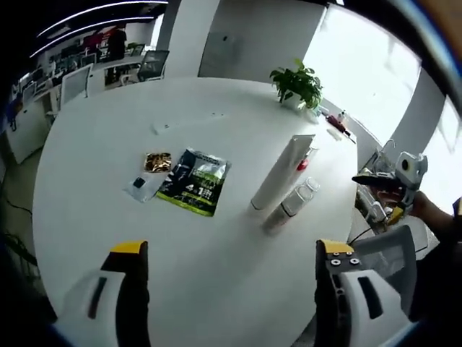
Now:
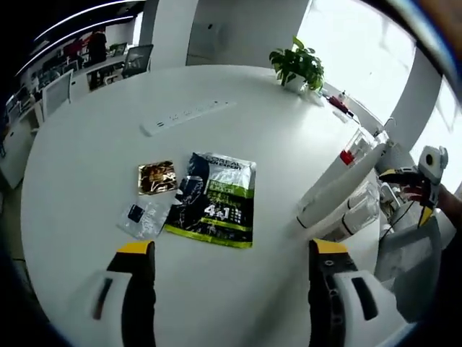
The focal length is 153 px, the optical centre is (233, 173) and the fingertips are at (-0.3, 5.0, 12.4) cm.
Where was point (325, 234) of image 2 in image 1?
[271, 216]
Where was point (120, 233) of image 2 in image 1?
[125, 195]
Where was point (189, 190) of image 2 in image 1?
[178, 173]
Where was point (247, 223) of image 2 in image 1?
[213, 200]
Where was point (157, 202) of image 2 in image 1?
[155, 178]
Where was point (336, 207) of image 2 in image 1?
[281, 196]
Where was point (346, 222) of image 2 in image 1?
[284, 205]
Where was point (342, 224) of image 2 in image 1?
[281, 207]
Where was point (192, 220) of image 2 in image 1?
[176, 191]
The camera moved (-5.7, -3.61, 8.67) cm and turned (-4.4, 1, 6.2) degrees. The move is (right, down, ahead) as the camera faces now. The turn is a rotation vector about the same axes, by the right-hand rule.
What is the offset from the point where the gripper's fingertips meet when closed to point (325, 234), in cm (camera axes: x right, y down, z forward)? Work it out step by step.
Match in image 1: (271, 216)
Lens distortion: too large to triangulate
Depth ≈ 16.5 cm
Right of the camera ≈ 12.3 cm
Down from the camera ≈ 8.1 cm
From the fingertips = (right, down, depth) - fingertips = (12.3, 8.1, 16.5) - (-0.3, 5.0, 12.4) = (12.6, 3.1, 4.1) cm
Between the fingers? no
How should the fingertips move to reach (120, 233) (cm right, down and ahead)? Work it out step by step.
Match in image 1: (125, 195)
Lens distortion: too large to triangulate
Depth ≈ 15.2 cm
Right of the camera ≈ -15.4 cm
Down from the camera ≈ 8.0 cm
From the fingertips = (right, down, depth) - fingertips = (-15.4, 8.0, 15.2) - (-0.3, 5.0, 12.4) = (-15.1, 3.0, 2.8) cm
Between the fingers? no
